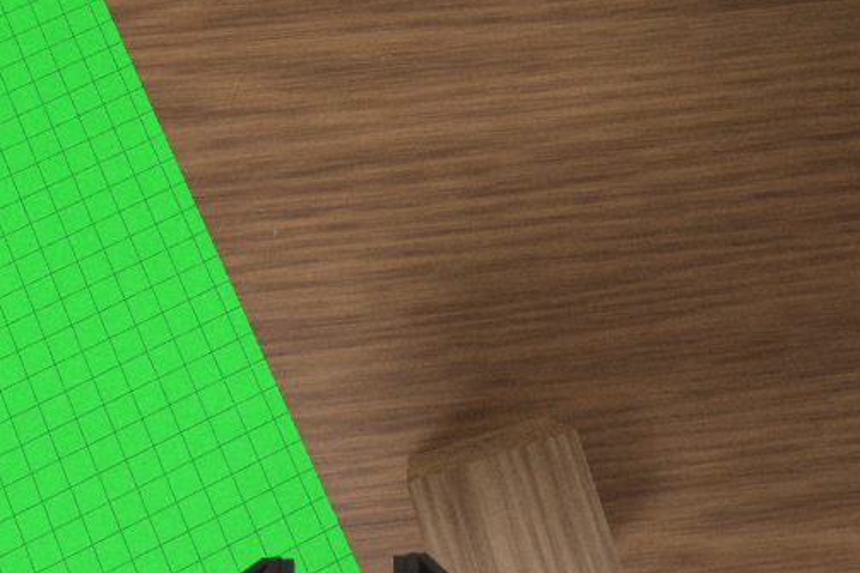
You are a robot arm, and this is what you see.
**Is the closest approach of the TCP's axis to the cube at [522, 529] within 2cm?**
No.

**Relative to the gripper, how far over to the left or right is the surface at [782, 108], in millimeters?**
121mm to the right.

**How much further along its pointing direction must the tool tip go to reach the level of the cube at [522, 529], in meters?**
0.040m.

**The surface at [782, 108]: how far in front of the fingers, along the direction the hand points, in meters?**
0.113m.

